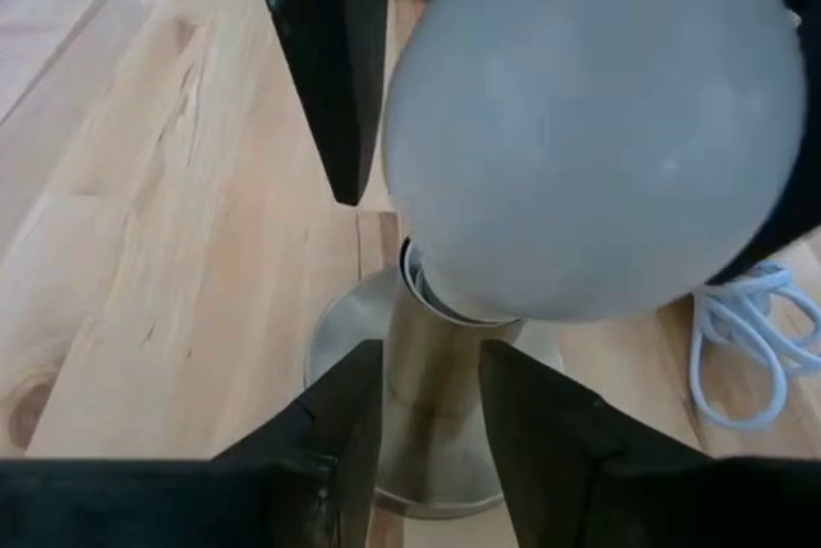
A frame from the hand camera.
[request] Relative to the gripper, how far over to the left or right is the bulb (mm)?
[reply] right 15mm
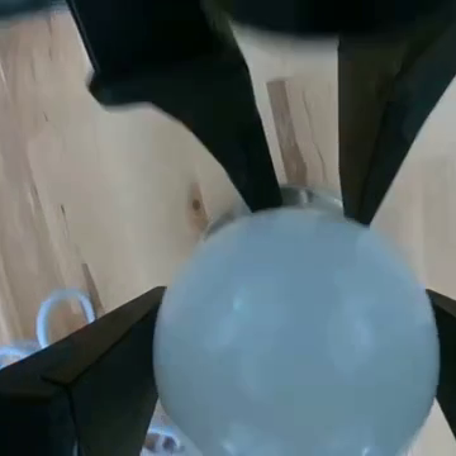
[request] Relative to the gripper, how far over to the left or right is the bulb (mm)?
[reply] left 3mm
